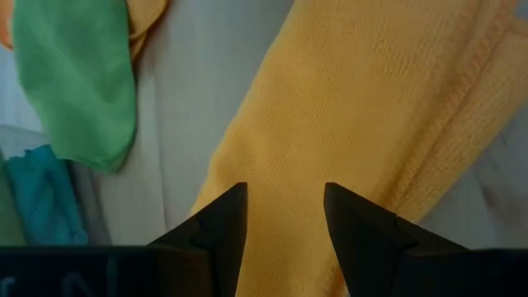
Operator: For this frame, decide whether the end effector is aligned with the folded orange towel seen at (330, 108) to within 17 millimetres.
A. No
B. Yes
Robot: A.
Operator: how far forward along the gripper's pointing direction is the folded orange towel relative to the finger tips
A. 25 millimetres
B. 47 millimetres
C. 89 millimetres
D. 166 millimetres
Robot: A.
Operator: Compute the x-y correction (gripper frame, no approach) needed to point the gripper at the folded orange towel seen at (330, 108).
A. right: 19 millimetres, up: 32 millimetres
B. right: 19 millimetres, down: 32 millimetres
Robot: A.
